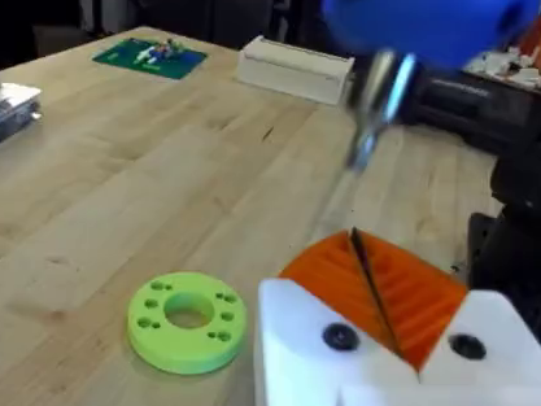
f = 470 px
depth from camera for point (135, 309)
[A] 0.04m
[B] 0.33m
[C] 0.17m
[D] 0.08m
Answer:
B
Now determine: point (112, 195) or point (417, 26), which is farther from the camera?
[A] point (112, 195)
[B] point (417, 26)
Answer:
A
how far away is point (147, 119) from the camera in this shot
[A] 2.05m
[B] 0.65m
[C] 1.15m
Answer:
B
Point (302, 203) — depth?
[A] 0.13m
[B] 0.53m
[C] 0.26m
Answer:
B
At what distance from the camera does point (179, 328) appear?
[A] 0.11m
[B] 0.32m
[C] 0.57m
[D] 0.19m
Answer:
B
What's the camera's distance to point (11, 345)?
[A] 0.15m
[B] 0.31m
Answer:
B
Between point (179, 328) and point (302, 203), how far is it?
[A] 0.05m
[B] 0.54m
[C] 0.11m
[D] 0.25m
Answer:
D
